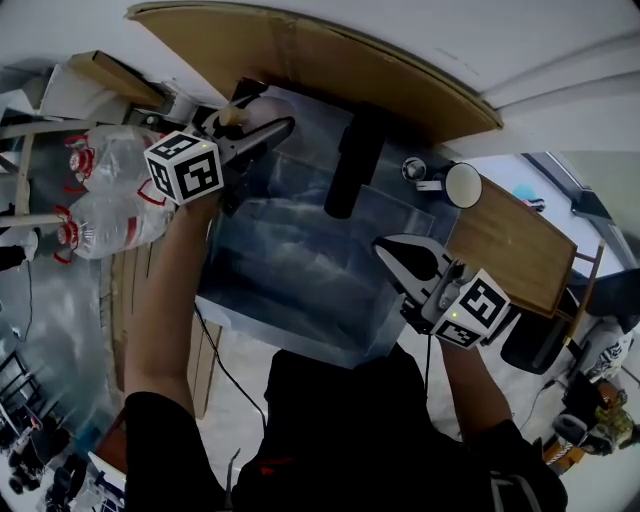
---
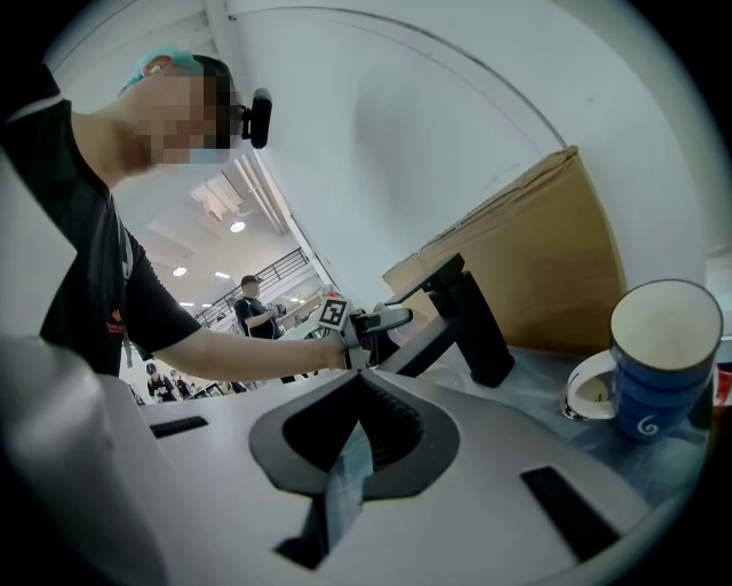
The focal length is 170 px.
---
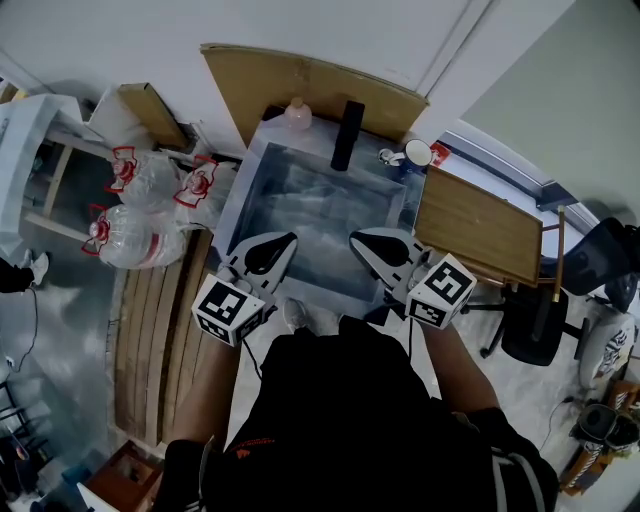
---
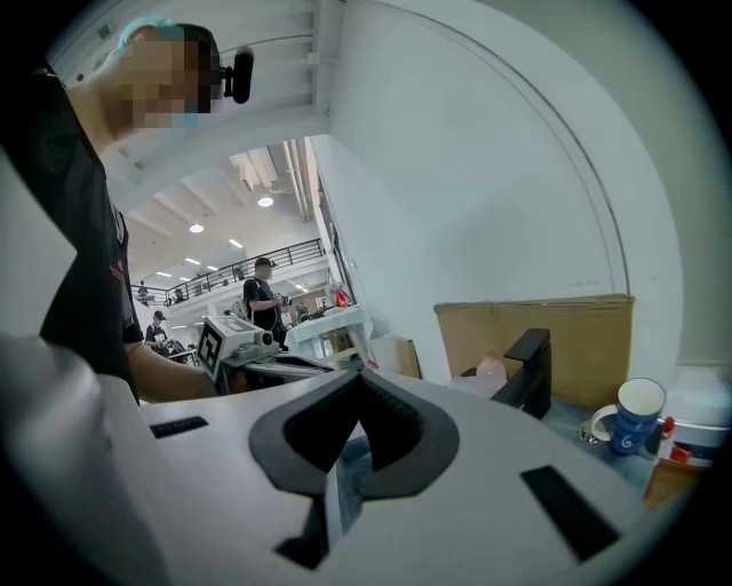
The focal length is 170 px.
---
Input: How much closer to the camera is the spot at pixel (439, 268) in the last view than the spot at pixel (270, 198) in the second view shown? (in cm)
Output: 420 cm
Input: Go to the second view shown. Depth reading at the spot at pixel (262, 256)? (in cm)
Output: 632 cm
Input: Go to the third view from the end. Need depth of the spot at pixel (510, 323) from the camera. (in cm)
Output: 21 cm
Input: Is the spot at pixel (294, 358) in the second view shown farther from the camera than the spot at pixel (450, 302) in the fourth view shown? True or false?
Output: false
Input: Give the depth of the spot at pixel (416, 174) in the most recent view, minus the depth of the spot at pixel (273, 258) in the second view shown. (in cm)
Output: -602 cm
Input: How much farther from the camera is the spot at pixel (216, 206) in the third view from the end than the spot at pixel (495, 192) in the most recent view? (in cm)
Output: 367 cm
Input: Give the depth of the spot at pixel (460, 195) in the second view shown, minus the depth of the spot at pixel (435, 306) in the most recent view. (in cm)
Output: -44 cm
